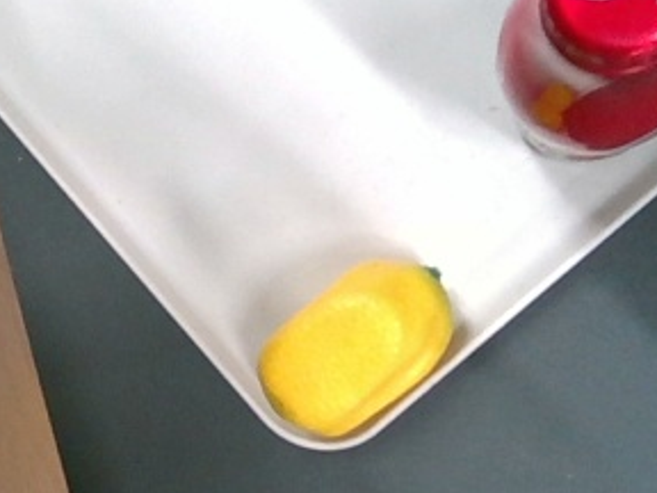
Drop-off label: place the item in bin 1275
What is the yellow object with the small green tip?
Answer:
It looks like a toy fruit, perhaps a mango or lemon
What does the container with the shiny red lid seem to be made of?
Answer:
Clear glass or plastic
Camera-wise, point (427, 320) or point (3, 368), which is closer?
Answer:
Point (3, 368).
Would the pale tray at (236, 23) be more than 80 centimeters from the camera in this shot?
Answer:
No.
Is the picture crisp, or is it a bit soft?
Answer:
The picture is a bit soft and grainy, with fine details blurred.
From where this photo was taken, how far away is point (461, 211)? In cm, please.
Answer:
36 centimeters.
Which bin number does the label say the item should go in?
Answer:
The label says the item should go in bin 1275.
Quick sanity check: point (379, 380) more than 20 centimeters out from the camera?
Answer:
Yes.
